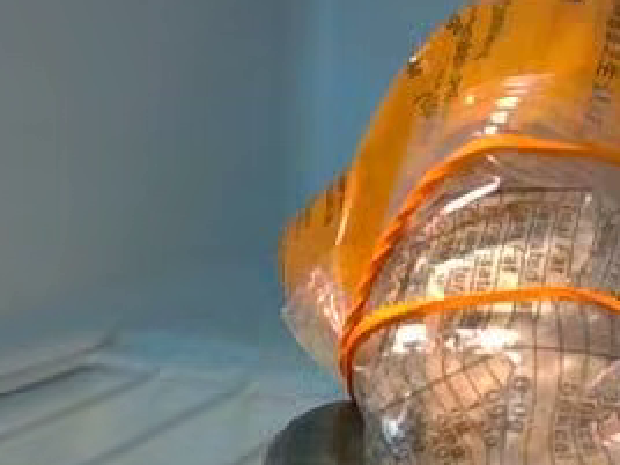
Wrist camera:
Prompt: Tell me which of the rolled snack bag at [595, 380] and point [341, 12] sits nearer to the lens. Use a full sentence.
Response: Comparing the rolled snack bag at [595, 380] and point [341, 12], the smaller distance from the camera belongs to the rolled snack bag at [595, 380].

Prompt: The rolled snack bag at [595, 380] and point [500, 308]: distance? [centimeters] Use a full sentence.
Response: The rolled snack bag at [595, 380] and point [500, 308] are 0.9 centimeters apart.

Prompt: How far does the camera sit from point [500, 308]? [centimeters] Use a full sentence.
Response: The z-distance from the camera to point [500, 308] is 6.8 centimeters.

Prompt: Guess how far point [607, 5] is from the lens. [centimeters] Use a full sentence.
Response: Point [607, 5] lies at roughly 9.1 centimeters from the camera.

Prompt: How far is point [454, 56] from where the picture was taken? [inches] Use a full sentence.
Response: Point [454, 56] sits 3.7 inches from the camera.

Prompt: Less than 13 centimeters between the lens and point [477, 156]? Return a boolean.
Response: True

